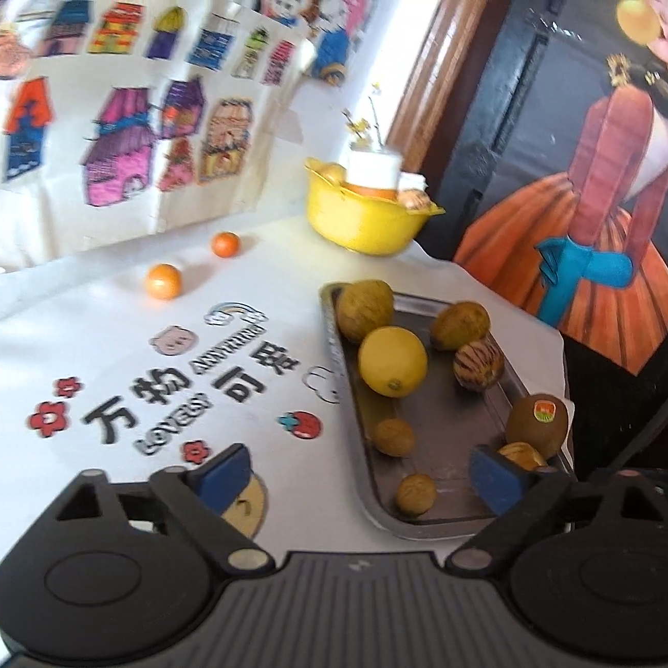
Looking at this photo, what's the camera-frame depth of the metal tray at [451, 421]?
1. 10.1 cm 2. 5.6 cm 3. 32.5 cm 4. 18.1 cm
3

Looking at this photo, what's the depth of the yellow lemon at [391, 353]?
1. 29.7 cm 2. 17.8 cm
1

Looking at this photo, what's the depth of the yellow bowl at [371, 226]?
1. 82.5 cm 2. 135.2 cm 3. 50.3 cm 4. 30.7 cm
3

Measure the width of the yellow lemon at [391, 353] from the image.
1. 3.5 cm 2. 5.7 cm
2

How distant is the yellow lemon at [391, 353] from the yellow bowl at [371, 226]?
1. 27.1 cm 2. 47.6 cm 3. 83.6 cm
1

